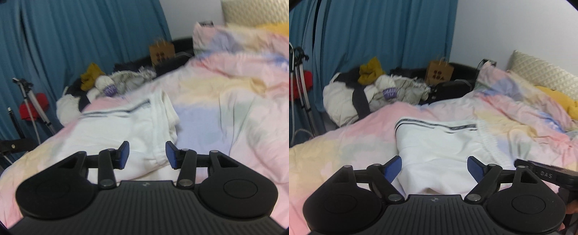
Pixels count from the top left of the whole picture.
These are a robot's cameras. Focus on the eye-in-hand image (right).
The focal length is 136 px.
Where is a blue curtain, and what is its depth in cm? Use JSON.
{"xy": [379, 36], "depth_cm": 112.3}
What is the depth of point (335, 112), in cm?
75.5
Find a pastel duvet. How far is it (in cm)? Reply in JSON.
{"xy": [334, 147], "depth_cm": 37.5}
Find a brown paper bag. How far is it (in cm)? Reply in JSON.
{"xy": [438, 74], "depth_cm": 159.7}
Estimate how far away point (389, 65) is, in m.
1.396
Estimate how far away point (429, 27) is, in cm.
143.0
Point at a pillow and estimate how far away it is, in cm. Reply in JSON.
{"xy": [541, 72], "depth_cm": 90.0}
